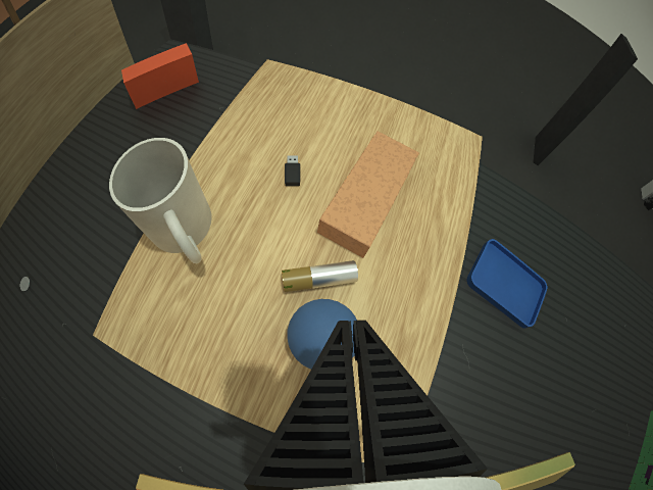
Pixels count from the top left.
Q: Please identify which of the battery at [319, 276] and the block at [160, 76] is nearest the camera.
A: The battery
Q: Work out how far the box at [367, 194] is from the tray at [507, 284].
A: Around 19.2 cm
Q: Which one is closer up, the mug at [151, 184] or the plug at [292, 172]?
A: The mug
Q: What's nearer the camera in this picture, the ball at [315, 328] or the tray at [507, 284]?
A: The ball
Q: Order the spot at pixel [543, 182] and the spot at pixel [528, 450] by distance to the camera: which is closest?
A: The spot at pixel [528, 450]
Q: What is the distance between the camera and the coin at [24, 284]?
A: Around 27.8 cm
